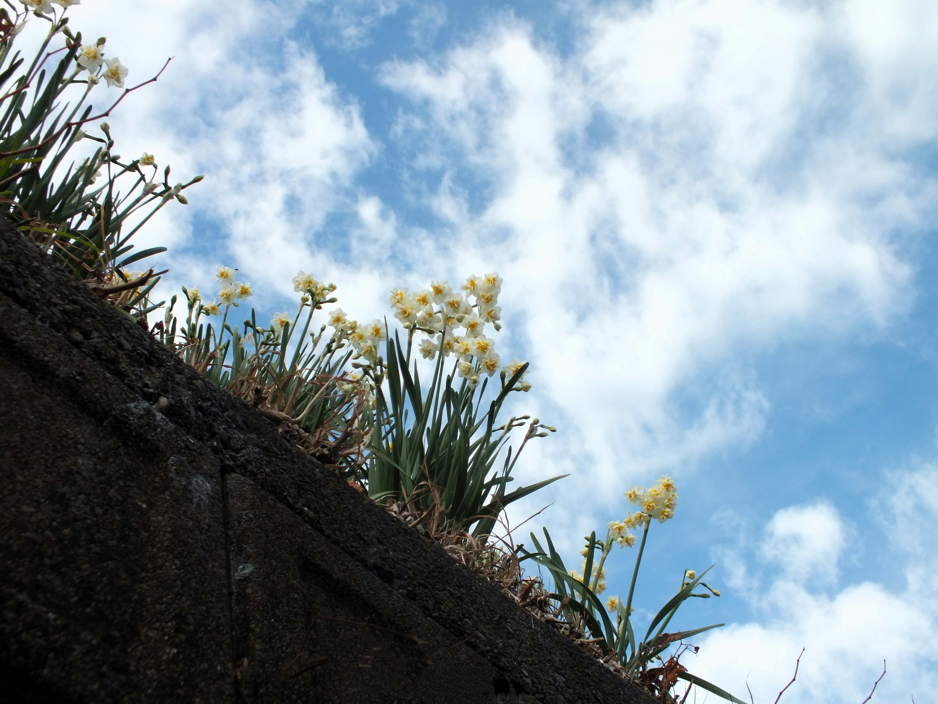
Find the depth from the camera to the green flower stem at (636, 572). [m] 2.02m
